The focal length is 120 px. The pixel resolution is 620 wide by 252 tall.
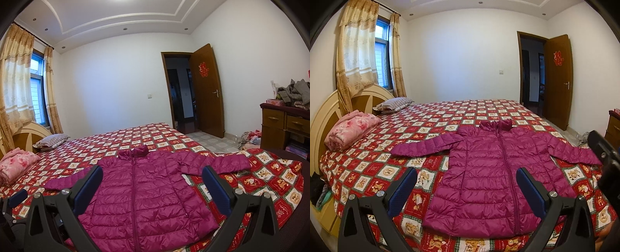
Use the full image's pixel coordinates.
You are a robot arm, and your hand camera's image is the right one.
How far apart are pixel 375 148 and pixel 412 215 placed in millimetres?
492

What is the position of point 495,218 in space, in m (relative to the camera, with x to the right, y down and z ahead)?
(0.066, 0.196, 0.220)

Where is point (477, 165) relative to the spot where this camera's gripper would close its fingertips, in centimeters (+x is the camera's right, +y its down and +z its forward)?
(3.5, 7.1, 25.1)

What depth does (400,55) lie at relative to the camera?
1.51 meters

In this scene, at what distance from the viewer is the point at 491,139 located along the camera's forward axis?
21.26 inches

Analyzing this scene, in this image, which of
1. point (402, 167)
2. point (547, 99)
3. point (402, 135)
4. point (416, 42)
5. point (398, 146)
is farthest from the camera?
point (547, 99)

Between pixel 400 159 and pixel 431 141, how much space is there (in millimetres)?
170

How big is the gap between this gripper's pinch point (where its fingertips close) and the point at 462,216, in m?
0.19

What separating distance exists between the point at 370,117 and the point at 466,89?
70.25 inches

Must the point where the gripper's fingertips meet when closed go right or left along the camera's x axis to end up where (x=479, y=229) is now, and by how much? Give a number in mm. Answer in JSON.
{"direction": "right", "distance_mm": 28}

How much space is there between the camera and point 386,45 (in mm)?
1246

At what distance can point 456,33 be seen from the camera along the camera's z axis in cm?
168.3

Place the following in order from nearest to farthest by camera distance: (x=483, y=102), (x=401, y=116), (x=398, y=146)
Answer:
(x=398, y=146) → (x=401, y=116) → (x=483, y=102)

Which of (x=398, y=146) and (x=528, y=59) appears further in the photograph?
(x=528, y=59)

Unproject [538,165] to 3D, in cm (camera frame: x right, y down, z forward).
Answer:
(24.7, 10.9, 34.6)

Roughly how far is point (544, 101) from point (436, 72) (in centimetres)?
251.0

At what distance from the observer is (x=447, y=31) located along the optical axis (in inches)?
65.41

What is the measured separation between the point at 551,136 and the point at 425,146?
60.0 cm

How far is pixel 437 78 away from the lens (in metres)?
2.09

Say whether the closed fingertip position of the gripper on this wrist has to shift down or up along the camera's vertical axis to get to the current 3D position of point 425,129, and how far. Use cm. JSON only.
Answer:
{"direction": "up", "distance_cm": 6.2}

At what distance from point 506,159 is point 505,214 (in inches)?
8.42

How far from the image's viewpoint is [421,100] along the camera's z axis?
7.494 ft

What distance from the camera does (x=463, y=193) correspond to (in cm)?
29.2

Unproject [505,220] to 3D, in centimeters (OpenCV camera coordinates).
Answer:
(9.0, 20.1, 21.0)

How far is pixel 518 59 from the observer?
1.88 m

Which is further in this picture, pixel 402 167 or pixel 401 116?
pixel 401 116

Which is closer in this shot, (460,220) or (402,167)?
(460,220)
